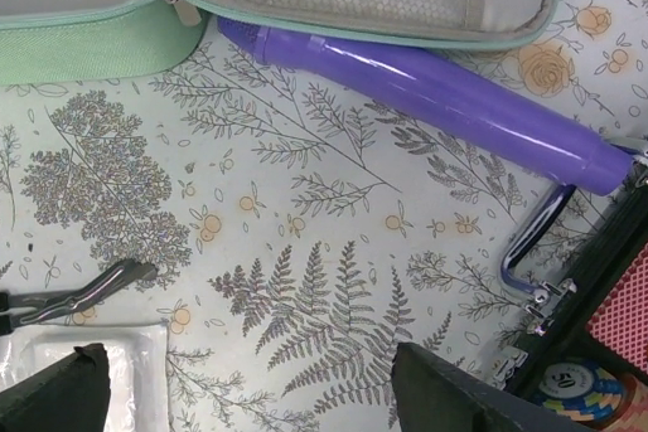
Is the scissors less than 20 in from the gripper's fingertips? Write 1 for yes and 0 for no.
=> 1
